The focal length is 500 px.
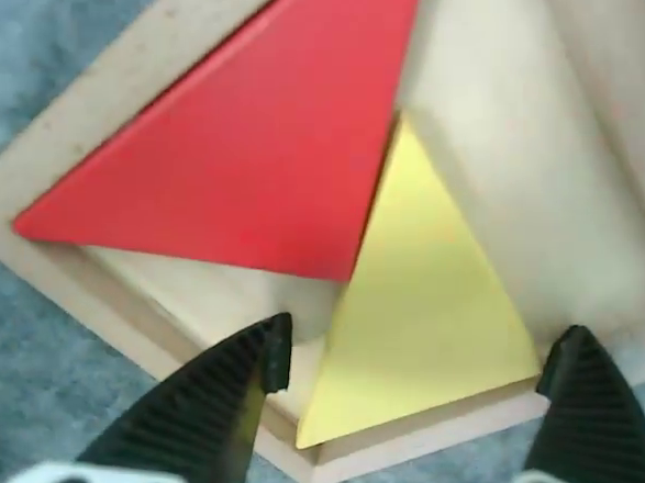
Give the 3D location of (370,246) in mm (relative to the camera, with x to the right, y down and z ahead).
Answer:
(11, 1, 114)

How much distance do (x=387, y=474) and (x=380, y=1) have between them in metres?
0.144

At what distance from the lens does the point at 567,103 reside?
0.098 meters

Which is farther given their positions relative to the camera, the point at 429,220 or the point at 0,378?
the point at 0,378

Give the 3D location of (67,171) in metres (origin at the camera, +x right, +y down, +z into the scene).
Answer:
(-0.055, -0.015, 0.106)

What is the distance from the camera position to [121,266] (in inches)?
4.94

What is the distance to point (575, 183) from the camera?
10.8cm

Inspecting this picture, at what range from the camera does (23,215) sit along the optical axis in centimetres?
11.0

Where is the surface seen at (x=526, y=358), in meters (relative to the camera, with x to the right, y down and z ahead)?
(0.053, 0.030, 0.131)

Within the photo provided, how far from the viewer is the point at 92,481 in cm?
7.3

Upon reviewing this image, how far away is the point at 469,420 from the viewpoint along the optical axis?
14.2 centimetres

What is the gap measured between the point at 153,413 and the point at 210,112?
5.8 cm

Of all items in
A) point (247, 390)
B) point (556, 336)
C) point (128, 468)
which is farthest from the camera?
point (556, 336)

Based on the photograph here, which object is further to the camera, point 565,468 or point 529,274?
point 529,274

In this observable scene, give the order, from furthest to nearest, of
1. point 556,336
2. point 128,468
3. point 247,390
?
1. point 556,336
2. point 247,390
3. point 128,468

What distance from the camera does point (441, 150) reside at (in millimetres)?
105

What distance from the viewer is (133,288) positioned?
0.129m

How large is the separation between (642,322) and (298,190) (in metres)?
0.093

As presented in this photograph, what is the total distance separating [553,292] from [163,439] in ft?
0.310

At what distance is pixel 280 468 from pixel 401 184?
4.19 inches

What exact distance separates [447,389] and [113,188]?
100 mm

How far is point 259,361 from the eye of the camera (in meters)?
0.109
